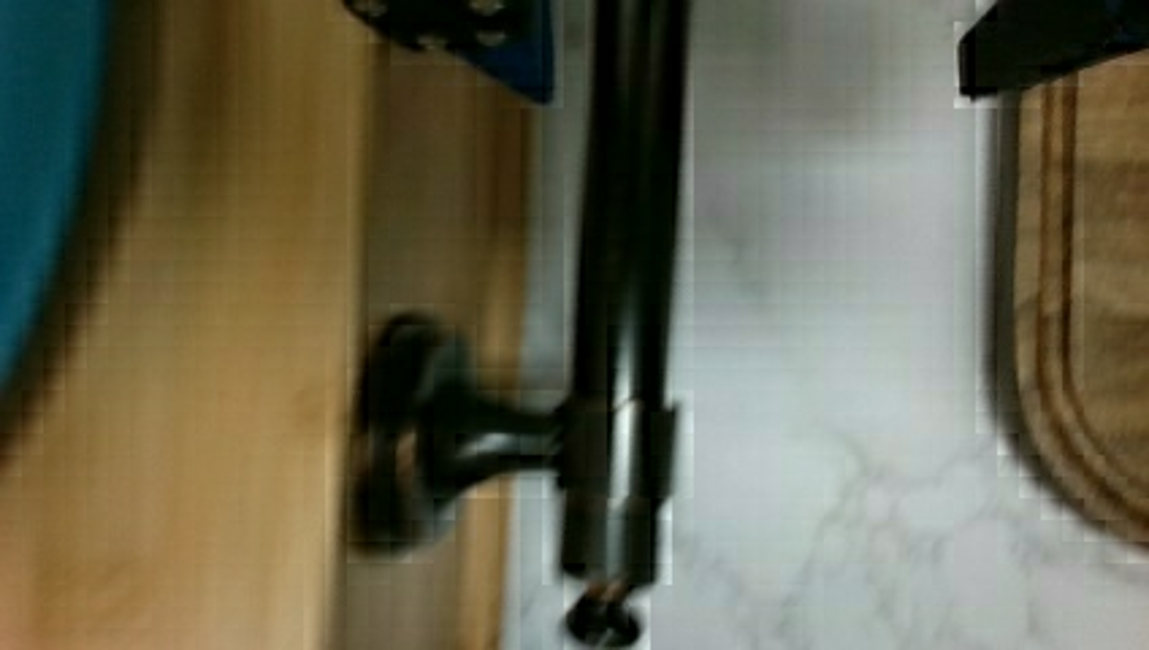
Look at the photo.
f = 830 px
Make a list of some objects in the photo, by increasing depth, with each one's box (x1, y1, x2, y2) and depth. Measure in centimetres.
- teal round object: [0, 0, 108, 390]; 12.6 cm
- black metal towel bar: [352, 0, 688, 647]; 16.3 cm
- wooden cutting board: [1014, 54, 1149, 544]; 22.7 cm

